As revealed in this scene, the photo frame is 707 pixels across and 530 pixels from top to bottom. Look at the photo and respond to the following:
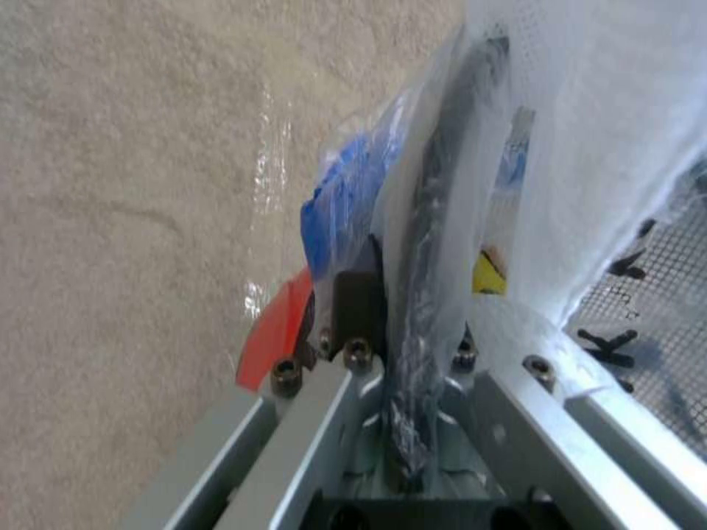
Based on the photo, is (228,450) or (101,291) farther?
(101,291)

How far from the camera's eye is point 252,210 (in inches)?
17.27

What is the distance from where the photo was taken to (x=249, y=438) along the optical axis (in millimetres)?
81

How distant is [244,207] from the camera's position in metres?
0.43

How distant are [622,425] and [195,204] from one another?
405mm

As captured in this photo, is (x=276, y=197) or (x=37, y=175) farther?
(x=276, y=197)

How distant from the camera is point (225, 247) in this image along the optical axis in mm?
411

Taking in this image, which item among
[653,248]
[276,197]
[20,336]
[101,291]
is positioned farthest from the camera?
[276,197]

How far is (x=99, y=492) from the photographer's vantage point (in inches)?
12.16

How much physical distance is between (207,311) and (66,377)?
0.13m

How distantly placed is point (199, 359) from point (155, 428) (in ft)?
0.20

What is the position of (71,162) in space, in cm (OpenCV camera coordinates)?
(-26.2, -7.0, 33.3)

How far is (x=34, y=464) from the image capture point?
0.944 feet

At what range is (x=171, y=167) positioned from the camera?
0.39m

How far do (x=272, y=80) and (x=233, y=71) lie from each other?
54mm

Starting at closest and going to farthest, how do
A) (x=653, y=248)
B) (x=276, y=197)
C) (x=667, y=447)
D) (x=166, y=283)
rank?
(x=667, y=447), (x=653, y=248), (x=166, y=283), (x=276, y=197)

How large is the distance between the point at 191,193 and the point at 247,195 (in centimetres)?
6.6

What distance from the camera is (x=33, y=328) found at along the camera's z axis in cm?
30.0

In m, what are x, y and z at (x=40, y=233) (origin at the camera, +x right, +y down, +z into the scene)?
(-0.273, -0.019, 0.312)

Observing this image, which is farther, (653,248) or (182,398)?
(182,398)

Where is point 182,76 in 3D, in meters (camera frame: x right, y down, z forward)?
(-0.195, -0.160, 0.411)

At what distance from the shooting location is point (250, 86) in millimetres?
463

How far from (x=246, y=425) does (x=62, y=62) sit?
40.2cm
